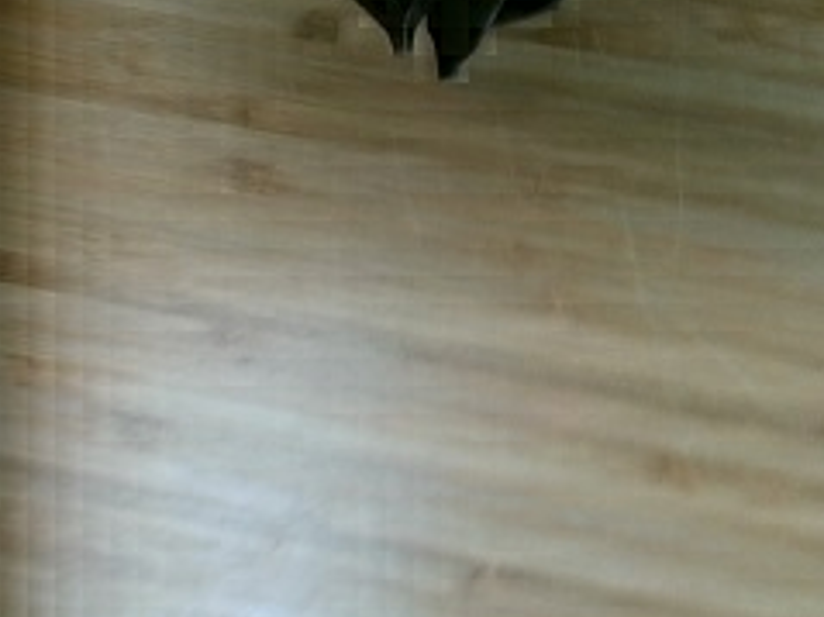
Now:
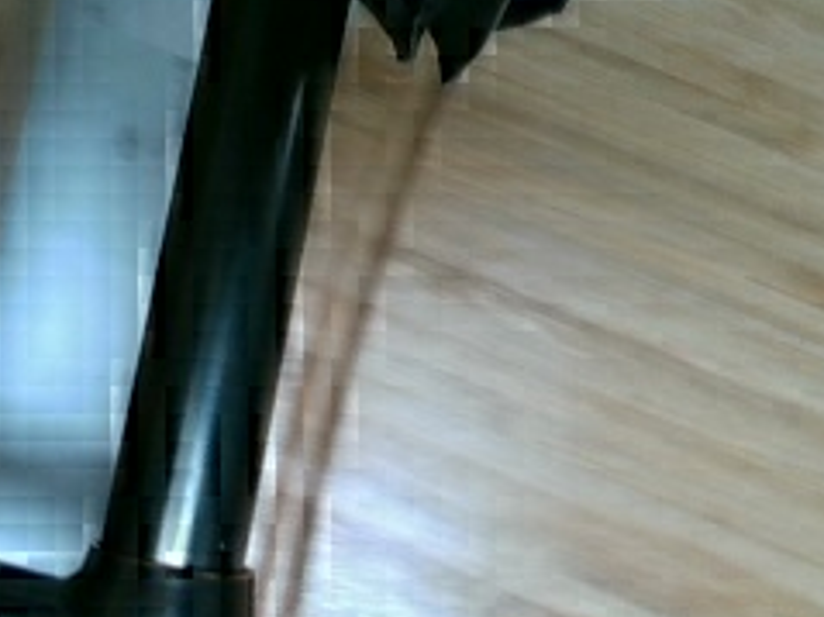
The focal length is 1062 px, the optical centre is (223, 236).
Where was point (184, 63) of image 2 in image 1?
out of view
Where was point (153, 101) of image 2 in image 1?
out of view
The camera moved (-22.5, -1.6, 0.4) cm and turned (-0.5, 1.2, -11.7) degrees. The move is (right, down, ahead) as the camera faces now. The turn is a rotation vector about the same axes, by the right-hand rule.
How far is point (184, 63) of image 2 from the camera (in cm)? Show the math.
In image 1: out of view, so can't triangulate
Depth by eye: about 23.9 cm
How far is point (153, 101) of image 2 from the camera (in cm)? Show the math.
In image 1: out of view, so can't triangulate
Depth by eye: about 23.8 cm
